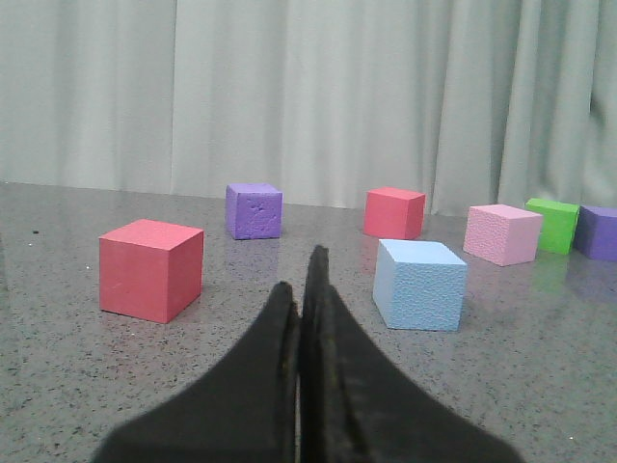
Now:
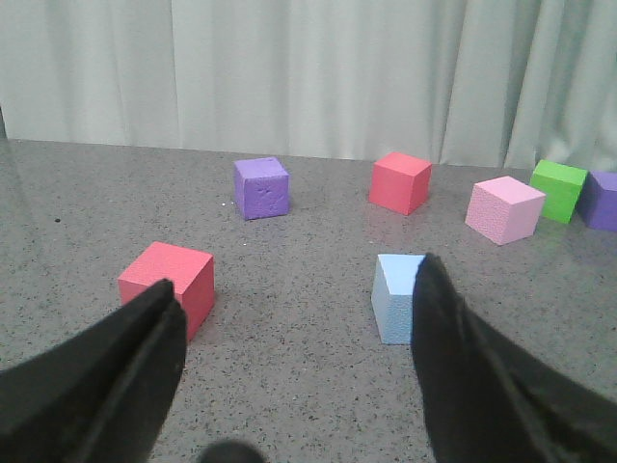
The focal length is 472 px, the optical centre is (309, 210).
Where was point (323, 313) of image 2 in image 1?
hidden
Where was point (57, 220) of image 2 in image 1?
[35, 232]
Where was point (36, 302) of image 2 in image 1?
[1, 286]
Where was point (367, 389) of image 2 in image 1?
hidden
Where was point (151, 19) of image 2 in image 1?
[155, 67]
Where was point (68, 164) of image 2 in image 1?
[54, 198]
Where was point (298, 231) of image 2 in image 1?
[291, 249]
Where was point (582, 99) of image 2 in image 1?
[563, 151]
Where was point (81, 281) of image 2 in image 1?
[54, 273]
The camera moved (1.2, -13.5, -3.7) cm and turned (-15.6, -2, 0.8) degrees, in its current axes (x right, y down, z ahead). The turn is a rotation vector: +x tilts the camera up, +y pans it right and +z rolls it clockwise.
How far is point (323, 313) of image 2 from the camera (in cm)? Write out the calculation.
In image 1: hidden, so can't triangulate
Estimated depth ≈ 46.8 cm
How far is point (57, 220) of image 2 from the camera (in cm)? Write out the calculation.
In image 1: (35, 232)
Lens distortion: small
With the camera's turn undone = (35, 232) rotated by (15.6, 2, -0.8) degrees = (50, 106)
Parallax in y = 106 - 220 = -114 px
Pixels from centre = 106 - 210 = -104 px
Depth = (focal length · move down - pixels from centre · move ahead) / parallax = (472 · (-13.5) - (-104) · (-3.7)) / (-114) = (-6372 - 384.8) / (-114) = -6756.8 / (-114) = 59.3 cm
